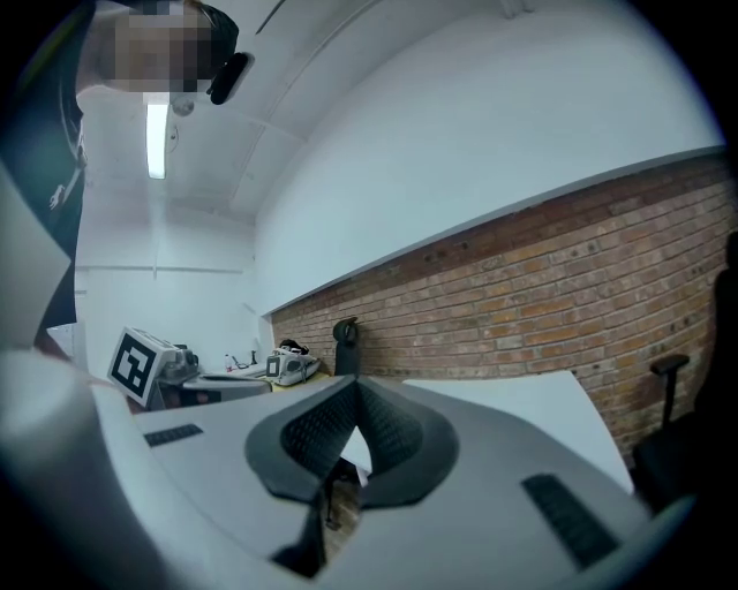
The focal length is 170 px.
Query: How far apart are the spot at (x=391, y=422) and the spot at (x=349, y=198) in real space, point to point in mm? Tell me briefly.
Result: Estimated: 1140 mm.
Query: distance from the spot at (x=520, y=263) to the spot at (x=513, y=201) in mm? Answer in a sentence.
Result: It's about 250 mm.
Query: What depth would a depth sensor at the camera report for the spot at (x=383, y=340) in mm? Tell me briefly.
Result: Approximately 1015 mm.
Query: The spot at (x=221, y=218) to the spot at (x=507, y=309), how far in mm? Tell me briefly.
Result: Best guess: 3243 mm.
